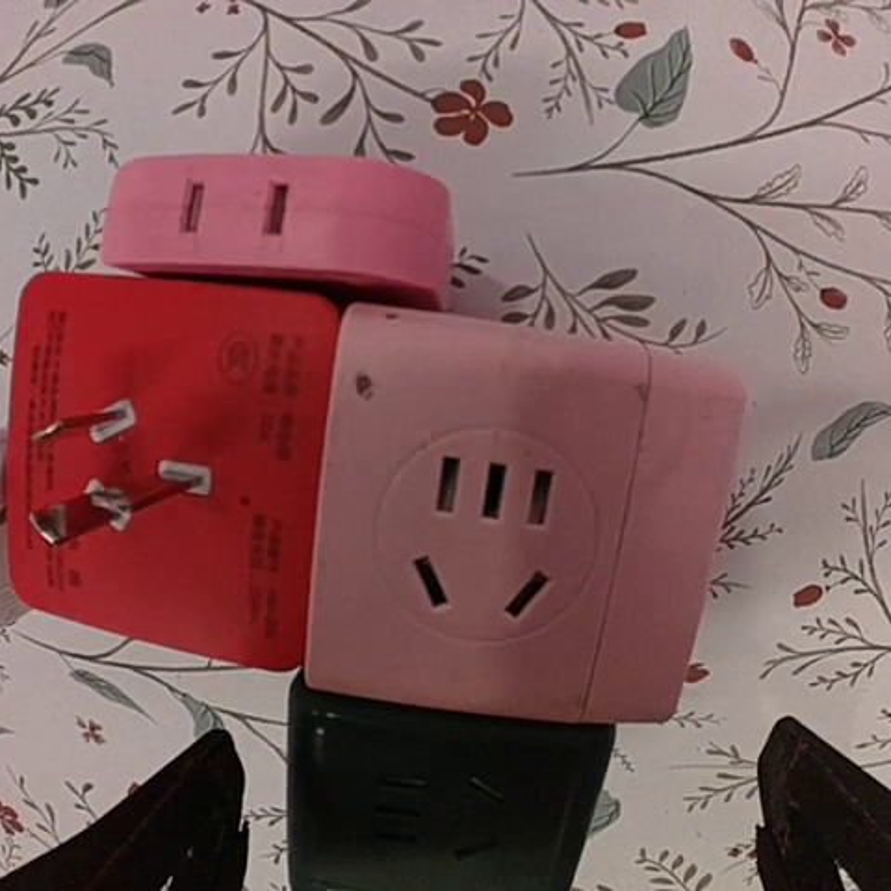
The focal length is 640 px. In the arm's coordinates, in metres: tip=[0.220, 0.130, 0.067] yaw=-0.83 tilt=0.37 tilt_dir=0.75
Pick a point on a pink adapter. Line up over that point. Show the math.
Pink adapter: pixel (524, 483)
Going straight down, the gripper lands at: (500, 767)
Error right in the picture: about 0.004 m
Error up in the picture: about 0.047 m
Picture right, in the arm's axes = (cos(yaw), sin(yaw)) = (cos(-0.83), sin(-0.83)) = (0.675, -0.738)
Picture up, in the arm's axes = (-sin(yaw), cos(yaw)) = (0.738, 0.675)
Move = error right * picture right + error up * picture up = 0.004 * (0.675, -0.738) + 0.047 * (0.738, 0.675) = (0.037, 0.029) m
Target = tip + move = (0.220, 0.130) + (0.037, 0.029) = (0.257, 0.159) m
Length of the move = sqrt(0.037^2 + 0.029^2) = 0.047 m
Lined up before the move (within 0.02 m)? 0.047 >= 0.02, so no
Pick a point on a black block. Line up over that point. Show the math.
Black block: pixel (409, 799)
Going straight down, the gripper lands at: (500, 767)
Error right in the picture: about -0.016 m
Error up in the picture: about -0.007 m
Picture right, in the arm's axes = (cos(yaw), sin(yaw)) = (cos(-0.83), sin(-0.83)) = (0.675, -0.738)
Picture up, in the arm's axes = (-sin(yaw), cos(yaw)) = (0.738, 0.675)
Move = error right * picture right + error up * picture up = -0.016 * (0.675, -0.738) + (-0.007) * (0.738, 0.675) = (-0.016, 0.007) m
Target = tip + move = (0.220, 0.130) + (-0.016, 0.007) = (0.204, 0.137) m
Length of the move = sqrt((-0.016)^2 + 0.007^2) = 0.017 m
Lined up before the move (within 0.02 m)? 0.017 < 0.02, so yes
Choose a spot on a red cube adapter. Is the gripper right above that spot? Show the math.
Red cube adapter: pixel (179, 394)
Going straight down, the gripper lands at: (500, 767)
Error right in the picture: about -0.047 m
Error up in the picture: about 0.061 m
Picture right, in the arm's axes = (cos(yaw), sin(yaw)) = (cos(-0.83), sin(-0.83)) = (0.675, -0.738)
Picture up, in the arm's axes = (-sin(yaw), cos(yaw)) = (0.738, 0.675)
Move = error right * picture right + error up * picture up = -0.047 * (0.675, -0.738) + 0.061 * (0.738, 0.675) = (0.013, 0.076) m
Target = tip + move = (0.220, 0.130) + (0.013, 0.076) = (0.233, 0.206) m
Length of the move = sqrt(0.013^2 + 0.076^2) = 0.077 m
Lined up (within 0.02 m)? 0.077 >= 0.02, so no
